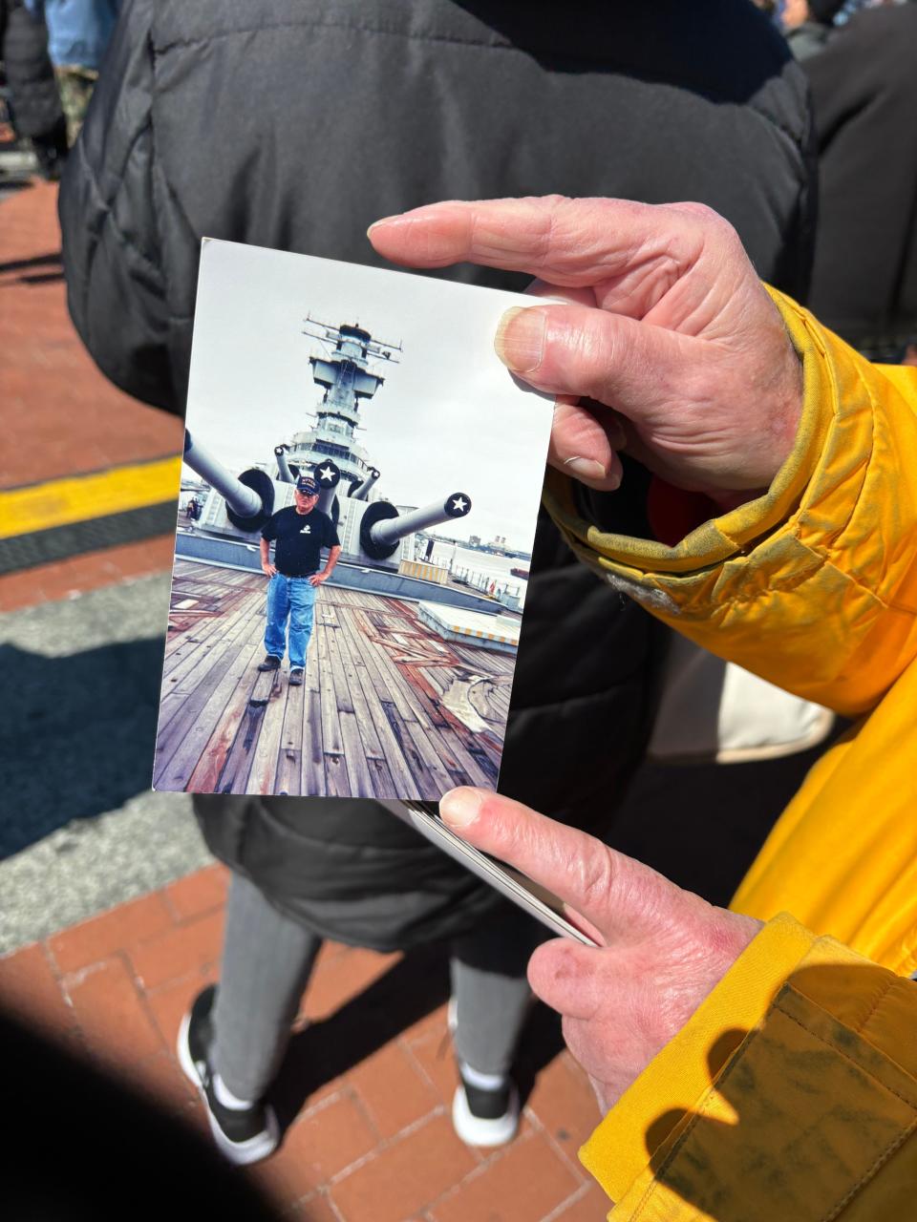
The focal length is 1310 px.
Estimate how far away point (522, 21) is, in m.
0.420
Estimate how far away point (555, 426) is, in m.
0.382
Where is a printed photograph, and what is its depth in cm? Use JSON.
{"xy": [344, 532], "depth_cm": 37.1}
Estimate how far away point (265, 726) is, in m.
0.377
